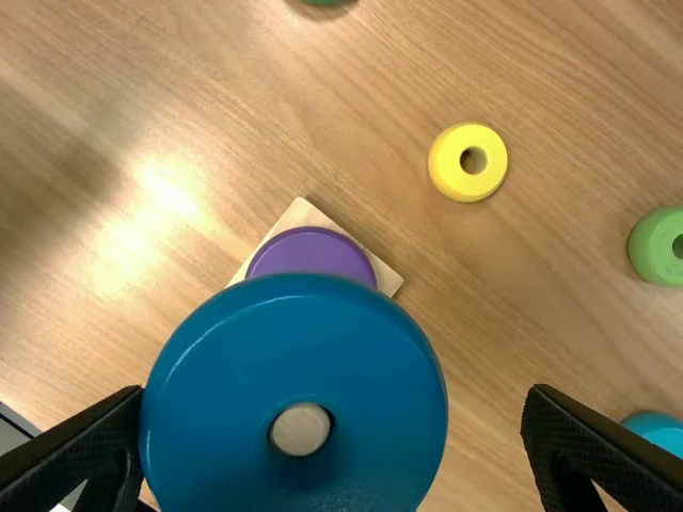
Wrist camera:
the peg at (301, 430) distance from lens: 8 centimeters
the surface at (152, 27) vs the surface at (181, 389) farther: the surface at (152, 27)
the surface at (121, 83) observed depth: 26 centimeters
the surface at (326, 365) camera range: 8 centimeters
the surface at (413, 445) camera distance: 9 centimeters
